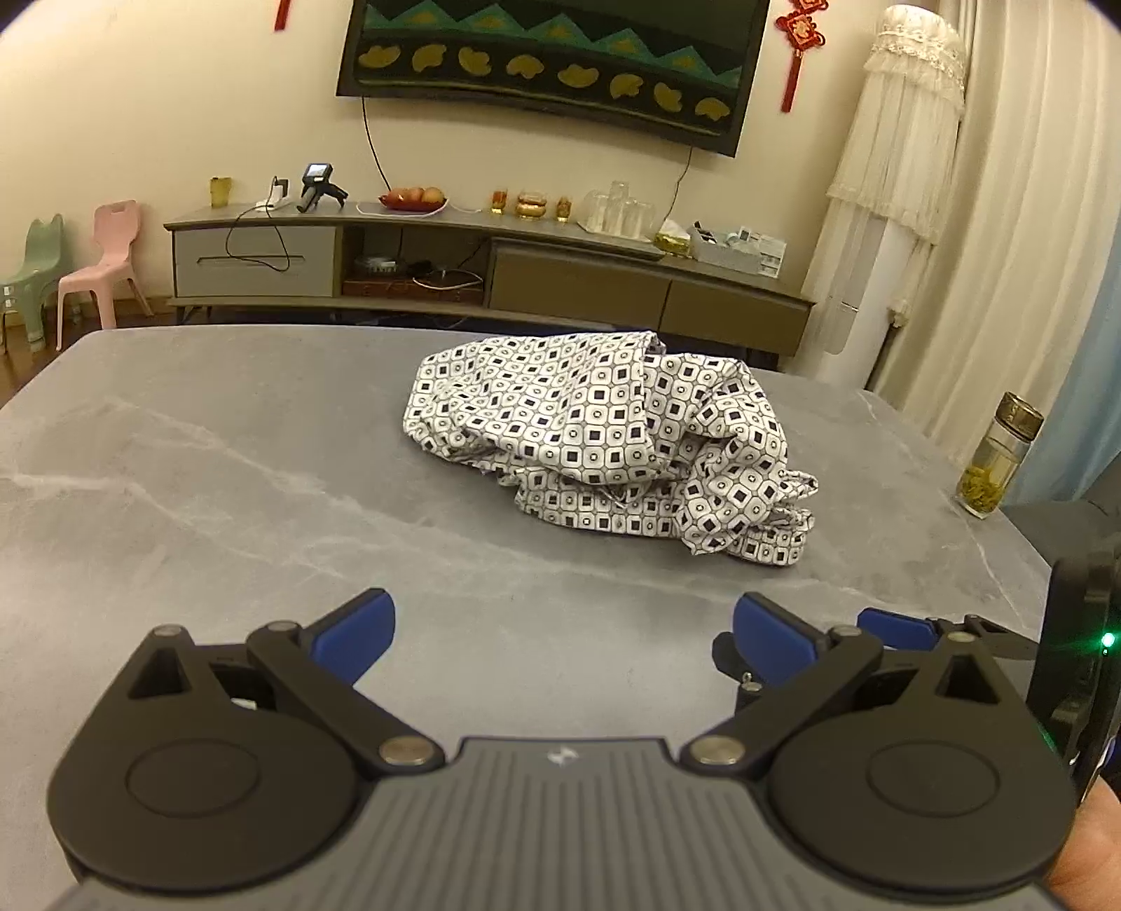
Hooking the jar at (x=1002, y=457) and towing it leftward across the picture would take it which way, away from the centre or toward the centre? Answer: toward the centre
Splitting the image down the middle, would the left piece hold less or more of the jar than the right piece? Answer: less
